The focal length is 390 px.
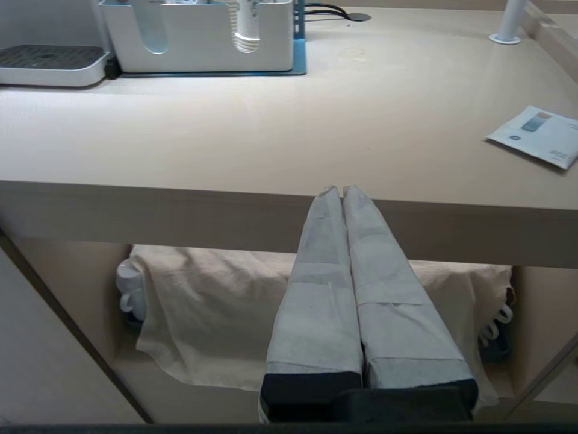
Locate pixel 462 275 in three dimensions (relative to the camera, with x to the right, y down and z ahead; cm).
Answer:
(30.2, 10.2, 67.0)

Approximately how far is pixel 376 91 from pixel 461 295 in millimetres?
378

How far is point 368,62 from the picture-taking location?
0.663m

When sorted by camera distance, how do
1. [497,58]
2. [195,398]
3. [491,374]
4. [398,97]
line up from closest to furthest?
[398,97]
[497,58]
[491,374]
[195,398]

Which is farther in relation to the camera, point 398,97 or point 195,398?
point 195,398

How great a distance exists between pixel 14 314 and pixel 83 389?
293mm

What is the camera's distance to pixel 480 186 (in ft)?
1.366

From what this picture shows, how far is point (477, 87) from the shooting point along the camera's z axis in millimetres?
590

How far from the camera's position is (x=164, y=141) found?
1.631ft

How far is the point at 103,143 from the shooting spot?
49.9 cm

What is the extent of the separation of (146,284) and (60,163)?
0.346 metres

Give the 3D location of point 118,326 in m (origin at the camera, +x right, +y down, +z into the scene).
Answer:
(-0.341, 0.220, 0.808)

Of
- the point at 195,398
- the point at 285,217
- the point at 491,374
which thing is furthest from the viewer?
the point at 195,398

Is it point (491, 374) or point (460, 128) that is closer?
point (460, 128)

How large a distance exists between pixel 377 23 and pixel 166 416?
101.5cm

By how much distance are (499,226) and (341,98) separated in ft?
0.930

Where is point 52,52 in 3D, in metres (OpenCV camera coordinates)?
(-0.376, -0.262, 0.650)

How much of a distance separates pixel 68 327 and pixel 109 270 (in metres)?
0.126

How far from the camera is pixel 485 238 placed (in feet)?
1.393

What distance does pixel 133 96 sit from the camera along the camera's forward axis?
0.592m

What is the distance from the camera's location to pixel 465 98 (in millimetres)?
561

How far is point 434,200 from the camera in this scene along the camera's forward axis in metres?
0.402

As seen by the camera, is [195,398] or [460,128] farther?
[195,398]
